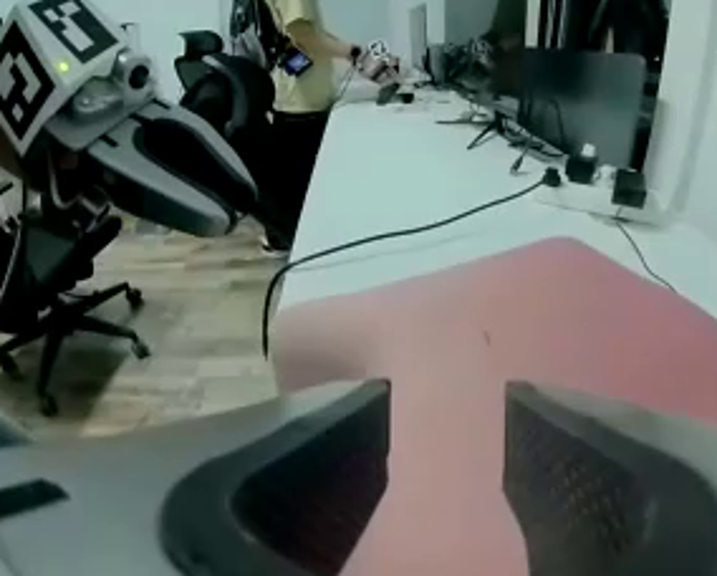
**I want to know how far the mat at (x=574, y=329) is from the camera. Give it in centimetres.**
Depth: 32.8 centimetres.

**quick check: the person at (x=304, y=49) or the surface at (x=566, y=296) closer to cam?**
The surface at (x=566, y=296) is closer to the camera.

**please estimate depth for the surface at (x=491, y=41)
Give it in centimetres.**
Its depth is about 73.2 centimetres.

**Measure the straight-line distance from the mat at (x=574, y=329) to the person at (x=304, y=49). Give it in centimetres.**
It comes to 136.1 centimetres.

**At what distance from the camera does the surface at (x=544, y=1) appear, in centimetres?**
Its depth is about 106.1 centimetres.

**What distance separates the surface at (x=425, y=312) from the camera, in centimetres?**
It's 37.9 centimetres away.

